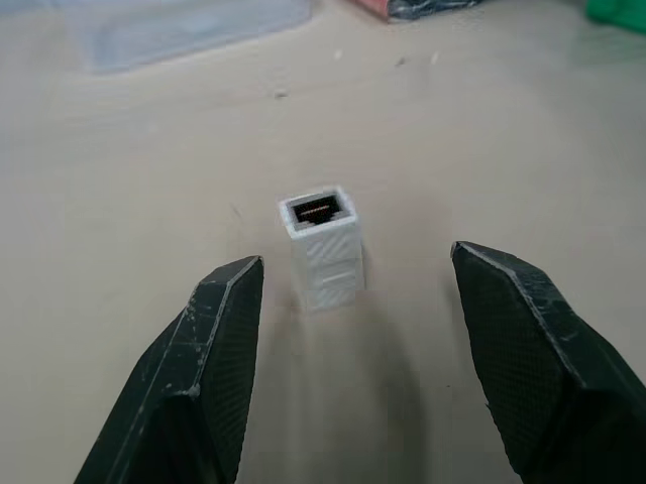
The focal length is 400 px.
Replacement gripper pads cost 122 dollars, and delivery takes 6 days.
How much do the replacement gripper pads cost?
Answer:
The replacement gripper pads cost 122 dollars.
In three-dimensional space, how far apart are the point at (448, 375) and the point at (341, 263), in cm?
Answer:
The vector from the point at (448, 375) to the point at (341, 263) has a length of 4.1 cm.
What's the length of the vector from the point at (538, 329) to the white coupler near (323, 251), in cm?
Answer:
The 3D distance between the point at (538, 329) and the white coupler near (323, 251) comes to 5.8 cm.
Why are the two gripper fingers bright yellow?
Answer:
The gripper fingers are actually black, not bright yellow.
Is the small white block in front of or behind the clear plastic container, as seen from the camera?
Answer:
Front
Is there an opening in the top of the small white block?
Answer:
Yes, there is.
